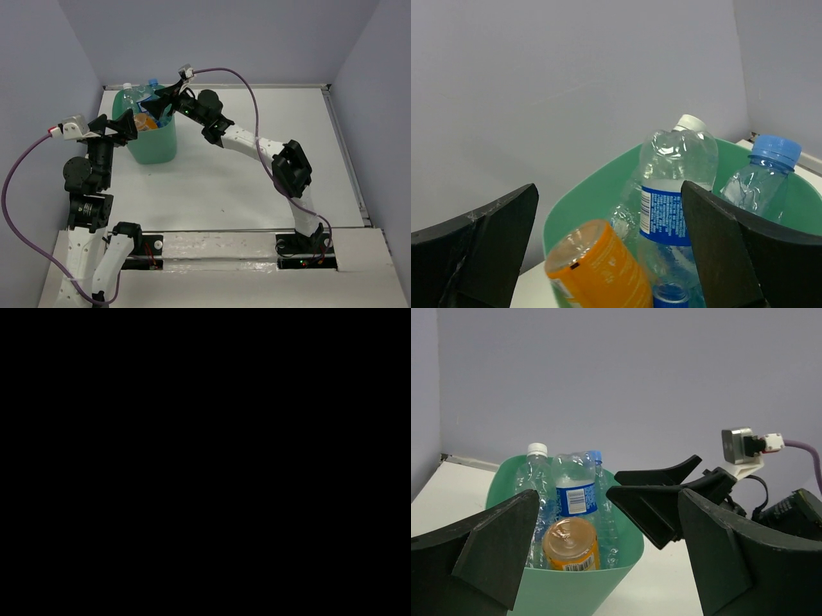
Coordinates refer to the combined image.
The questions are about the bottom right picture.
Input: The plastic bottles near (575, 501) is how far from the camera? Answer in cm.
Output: 37.5 cm
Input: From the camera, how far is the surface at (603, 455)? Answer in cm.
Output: 75.8 cm
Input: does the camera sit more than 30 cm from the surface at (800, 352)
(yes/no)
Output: yes
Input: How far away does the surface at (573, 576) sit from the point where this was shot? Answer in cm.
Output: 27.5 cm
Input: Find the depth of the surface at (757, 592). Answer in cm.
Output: 6.6 cm
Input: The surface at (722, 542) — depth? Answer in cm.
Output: 8.7 cm
